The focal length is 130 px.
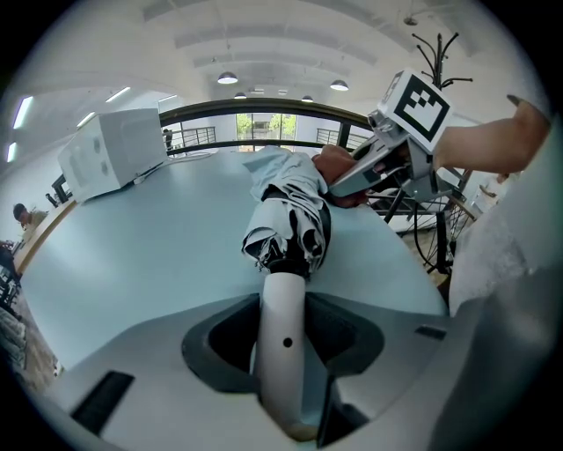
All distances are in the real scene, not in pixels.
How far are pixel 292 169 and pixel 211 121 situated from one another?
670.3cm

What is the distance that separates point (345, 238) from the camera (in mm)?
176

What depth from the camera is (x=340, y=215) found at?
219mm

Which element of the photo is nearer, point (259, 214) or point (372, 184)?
point (259, 214)

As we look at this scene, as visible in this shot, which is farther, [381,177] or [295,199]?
[381,177]

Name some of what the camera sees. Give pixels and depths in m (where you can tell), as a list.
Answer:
- pale blue counter (149, 237)
- folded pale-grey fabric umbrella (287, 216): 0.103 m

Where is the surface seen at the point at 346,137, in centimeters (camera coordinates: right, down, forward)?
(42.2, -58.1, 71.7)

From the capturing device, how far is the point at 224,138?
15.538 ft

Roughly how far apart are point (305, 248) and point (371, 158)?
0.471 feet

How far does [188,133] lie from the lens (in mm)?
3838

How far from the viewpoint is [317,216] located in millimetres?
107

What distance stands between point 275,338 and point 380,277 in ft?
0.437

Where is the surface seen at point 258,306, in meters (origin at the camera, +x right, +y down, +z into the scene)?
(-0.017, 0.059, 0.090)

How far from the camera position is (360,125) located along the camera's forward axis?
0.665 meters

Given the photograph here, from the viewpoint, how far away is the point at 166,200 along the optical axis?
229mm

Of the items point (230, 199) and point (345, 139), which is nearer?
point (230, 199)

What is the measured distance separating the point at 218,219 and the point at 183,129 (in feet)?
20.693

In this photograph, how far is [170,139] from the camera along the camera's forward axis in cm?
321.0
